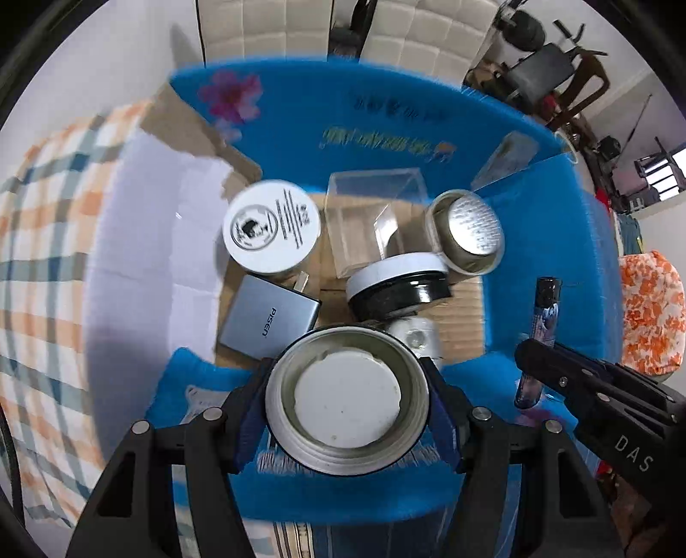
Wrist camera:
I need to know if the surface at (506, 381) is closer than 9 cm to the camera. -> No
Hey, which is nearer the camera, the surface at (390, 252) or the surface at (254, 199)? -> The surface at (254, 199)
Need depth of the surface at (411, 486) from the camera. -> Roughly 10.7 cm
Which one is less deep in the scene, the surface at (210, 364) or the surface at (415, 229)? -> The surface at (210, 364)
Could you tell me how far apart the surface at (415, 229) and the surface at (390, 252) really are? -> Roughly 2.9 cm
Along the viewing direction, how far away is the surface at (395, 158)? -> Roughly 18.9 cm
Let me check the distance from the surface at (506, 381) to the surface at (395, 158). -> Roughly 20.7 cm
